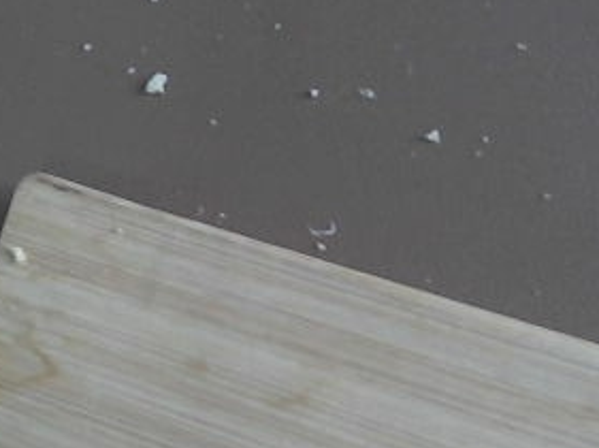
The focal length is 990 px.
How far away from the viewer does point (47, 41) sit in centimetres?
21.4

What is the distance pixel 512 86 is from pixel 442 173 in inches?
0.86

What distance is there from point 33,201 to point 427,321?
79 millimetres

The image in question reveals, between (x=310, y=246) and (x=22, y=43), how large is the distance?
7.8 cm

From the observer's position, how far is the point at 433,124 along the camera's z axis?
0.20m

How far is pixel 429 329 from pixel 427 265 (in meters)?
0.02

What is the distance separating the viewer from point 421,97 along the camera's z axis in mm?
198

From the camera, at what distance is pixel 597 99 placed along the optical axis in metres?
0.19

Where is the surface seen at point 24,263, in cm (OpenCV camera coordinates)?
(-5.3, 0.8, 18.8)

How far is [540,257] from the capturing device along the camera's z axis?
189mm

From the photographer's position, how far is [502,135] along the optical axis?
194 millimetres

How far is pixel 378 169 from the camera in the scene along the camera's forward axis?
0.20 m

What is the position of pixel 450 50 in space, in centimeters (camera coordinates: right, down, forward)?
(3.0, -3.4, 19.9)

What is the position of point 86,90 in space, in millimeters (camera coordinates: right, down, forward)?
(-45, -28, 211)

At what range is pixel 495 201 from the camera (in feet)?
0.63

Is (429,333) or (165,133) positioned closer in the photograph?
(429,333)

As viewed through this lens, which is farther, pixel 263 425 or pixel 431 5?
pixel 431 5

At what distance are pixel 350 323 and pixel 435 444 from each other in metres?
0.03

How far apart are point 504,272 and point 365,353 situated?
3.4 cm

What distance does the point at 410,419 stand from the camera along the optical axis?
0.565ft
